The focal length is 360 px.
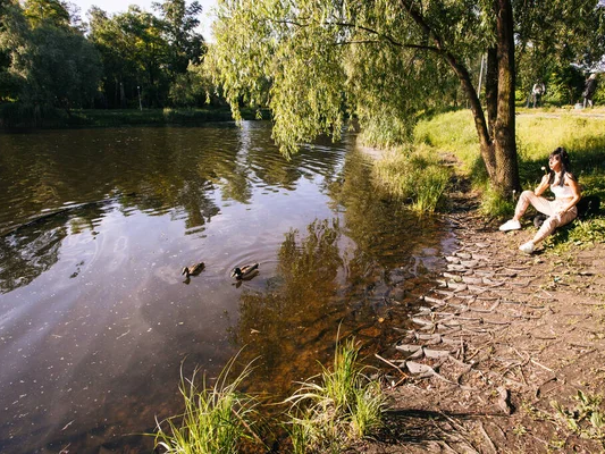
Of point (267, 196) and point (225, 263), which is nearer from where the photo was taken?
point (225, 263)

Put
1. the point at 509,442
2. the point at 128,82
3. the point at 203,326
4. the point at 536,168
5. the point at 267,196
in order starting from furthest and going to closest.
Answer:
the point at 128,82, the point at 267,196, the point at 536,168, the point at 203,326, the point at 509,442

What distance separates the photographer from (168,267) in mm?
7984

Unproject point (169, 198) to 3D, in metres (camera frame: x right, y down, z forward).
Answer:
(-5.03, -1.10, 13.80)

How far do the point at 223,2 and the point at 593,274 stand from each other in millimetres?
9293

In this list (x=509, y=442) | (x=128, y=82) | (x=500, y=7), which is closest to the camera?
(x=509, y=442)

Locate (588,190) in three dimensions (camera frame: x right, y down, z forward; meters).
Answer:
(7.11, -0.92, 8.84)

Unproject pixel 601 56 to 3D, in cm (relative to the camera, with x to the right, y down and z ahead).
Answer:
(832, -476, 991)

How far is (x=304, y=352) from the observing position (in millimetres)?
5090

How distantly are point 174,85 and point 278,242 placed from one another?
57522mm

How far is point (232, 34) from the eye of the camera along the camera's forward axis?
341 inches

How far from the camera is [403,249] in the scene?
27.5 feet

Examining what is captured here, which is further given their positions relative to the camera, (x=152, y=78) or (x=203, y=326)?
(x=152, y=78)

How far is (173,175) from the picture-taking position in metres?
17.8

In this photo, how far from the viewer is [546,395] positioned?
340cm

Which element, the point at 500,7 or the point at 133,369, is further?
the point at 500,7

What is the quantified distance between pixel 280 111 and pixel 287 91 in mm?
540

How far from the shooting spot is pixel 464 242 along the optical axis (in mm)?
8371

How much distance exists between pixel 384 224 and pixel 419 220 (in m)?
1.05

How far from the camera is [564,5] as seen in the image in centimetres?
874

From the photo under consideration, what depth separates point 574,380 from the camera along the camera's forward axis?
348 cm

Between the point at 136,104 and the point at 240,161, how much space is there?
49105 mm

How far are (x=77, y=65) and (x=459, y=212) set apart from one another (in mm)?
49815
